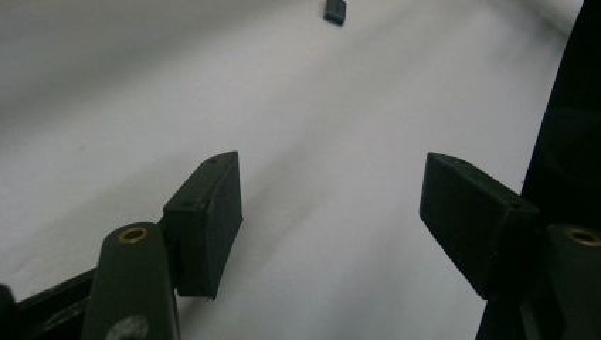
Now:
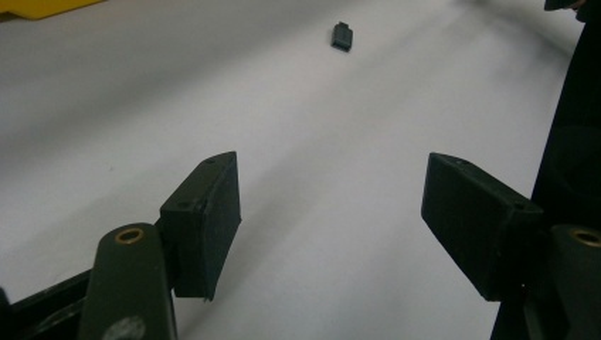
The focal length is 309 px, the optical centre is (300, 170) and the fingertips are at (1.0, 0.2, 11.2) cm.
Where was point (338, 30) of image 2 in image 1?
[331, 2]
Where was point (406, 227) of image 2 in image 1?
[400, 223]
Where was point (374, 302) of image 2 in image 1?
[367, 300]
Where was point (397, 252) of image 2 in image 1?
[391, 249]
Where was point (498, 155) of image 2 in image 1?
[493, 138]
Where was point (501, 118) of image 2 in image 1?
[497, 100]
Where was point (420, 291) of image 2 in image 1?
[411, 287]
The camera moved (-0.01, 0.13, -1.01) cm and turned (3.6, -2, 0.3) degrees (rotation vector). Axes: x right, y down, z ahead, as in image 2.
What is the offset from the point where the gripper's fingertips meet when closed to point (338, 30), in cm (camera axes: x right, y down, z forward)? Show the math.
Match in image 1: (331, 2)
Lens distortion: small
With the camera's turn undone = (331, 2) rotated by (-3.6, 2, -0.3) degrees = (340, 26)
Disparity in y = 26 − 30 = -4 px, too small to triangulate
Depth by eye ≈ 22.4 cm
Right of the camera = (x − centre x) × depth ÷ focal length = (338 − 300) × 22.4 ÷ 309 = 2.8 cm
Down from the camera = (y − centre y) × depth ÷ focal length = (30 − 170) × 22.4 ÷ 309 = -10.1 cm
Offset = (right, down, depth) − fingertips = (2.8, -10.1, 22.4) − (1.0, 0.2, 11.2) = (1.8, -10.3, 11.2) cm
Between the fingers? no
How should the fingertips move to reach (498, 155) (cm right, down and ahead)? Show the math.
Match in image 1: (493, 138)
Lens distortion: small
With the camera's turn undone = (493, 138) rotated by (-3.6, 2, -0.3) degrees = (507, 156)
Disparity in x = 507 − 498 = 9 px, too small to triangulate
Depth by eye ≈ 22.8 cm
Right of the camera = (x − centre x) × depth ÷ focal length = (498 − 300) × 22.8 ÷ 309 = 14.6 cm
Down from the camera = (y − centre y) × depth ÷ focal length = (155 − 170) × 22.8 ÷ 309 = -1.1 cm
Offset = (right, down, depth) − fingertips = (14.6, -1.1, 22.8) − (1.0, 0.2, 11.2) = (13.6, -1.3, 11.6) cm
Between the fingers? no
